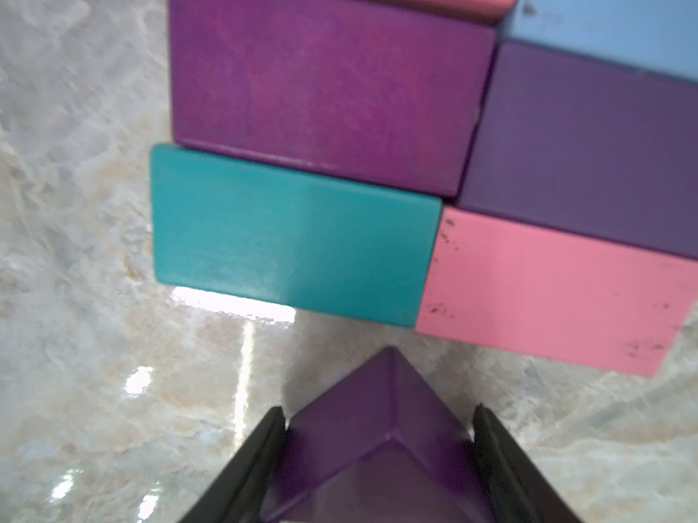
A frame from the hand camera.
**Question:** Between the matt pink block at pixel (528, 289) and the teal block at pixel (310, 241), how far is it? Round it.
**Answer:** I'd say 5 cm.

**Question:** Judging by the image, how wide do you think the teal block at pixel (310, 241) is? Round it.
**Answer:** Around 3 cm, I'd say.

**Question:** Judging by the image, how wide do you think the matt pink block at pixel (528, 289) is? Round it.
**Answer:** 3 cm, roughly.

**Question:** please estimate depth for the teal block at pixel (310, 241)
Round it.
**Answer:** Looks like 7 cm.

